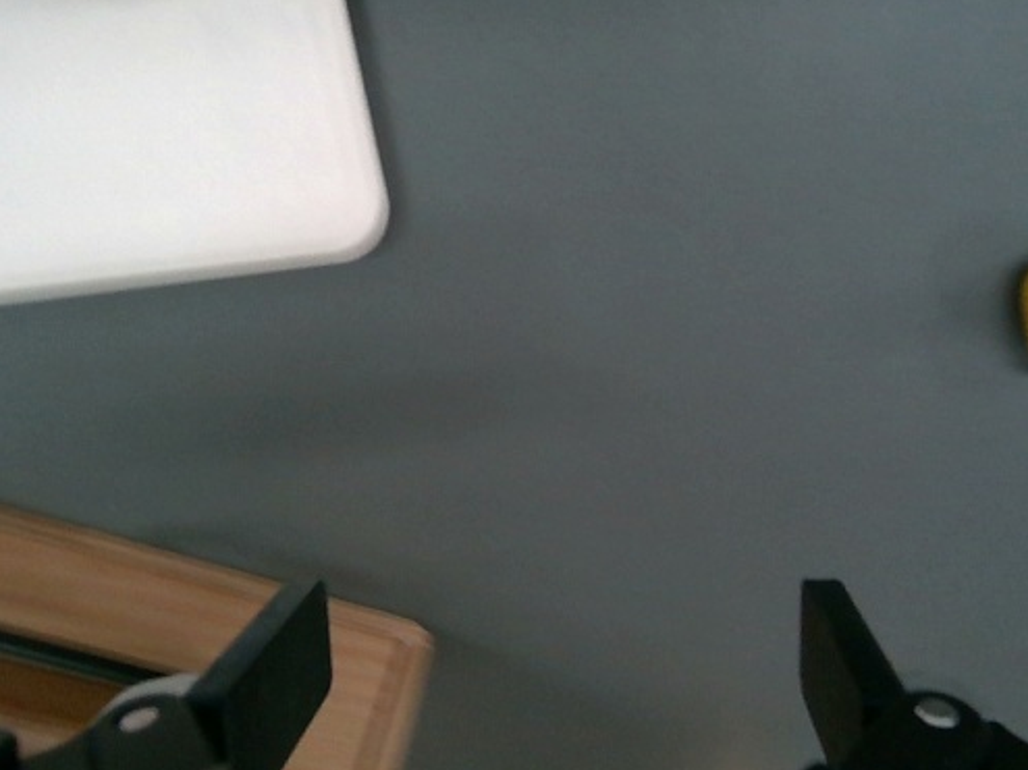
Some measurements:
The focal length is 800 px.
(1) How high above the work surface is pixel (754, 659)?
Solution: It's 0.0cm up.
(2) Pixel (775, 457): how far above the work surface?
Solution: It's 0.0cm up.
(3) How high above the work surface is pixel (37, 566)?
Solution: It's 3.7cm up.
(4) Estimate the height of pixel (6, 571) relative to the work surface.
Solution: It's 4.6cm up.
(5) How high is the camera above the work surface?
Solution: It's 45.6cm up.
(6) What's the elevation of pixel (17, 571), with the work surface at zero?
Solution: Its height is 4.5cm.
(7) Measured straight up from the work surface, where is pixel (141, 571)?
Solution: It's 1.9cm up.
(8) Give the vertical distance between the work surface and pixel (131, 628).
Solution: It's 6.6cm up.
